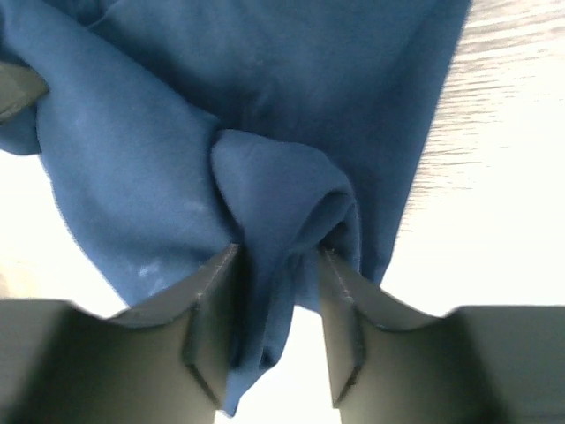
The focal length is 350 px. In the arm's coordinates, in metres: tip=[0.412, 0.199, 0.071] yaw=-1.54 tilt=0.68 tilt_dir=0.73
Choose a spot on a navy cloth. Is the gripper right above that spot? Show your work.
Navy cloth: pixel (199, 125)
Going straight down, the gripper lands at: (277, 253)
Offset right in the picture: about -0.044 m
Offset up in the picture: about 0.050 m
Picture right, in the arm's axes = (cos(yaw), sin(yaw)) = (cos(-1.54), sin(-1.54)) = (0.031, -1.000)
Picture up, in the arm's axes = (-sin(yaw), cos(yaw)) = (1.000, 0.031)
Move = offset right * picture right + offset up * picture up = -0.044 * (0.031, -1.000) + 0.050 * (1.000, 0.031) = (0.049, 0.046) m
Goal = tip + move = (0.412, 0.199) + (0.049, 0.046) = (0.461, 0.245) m
Distance to move = sqrt(0.049^2 + 0.046^2) = 0.067 m
Lined up (within 0.02 m)? 0.067 >= 0.02, so no
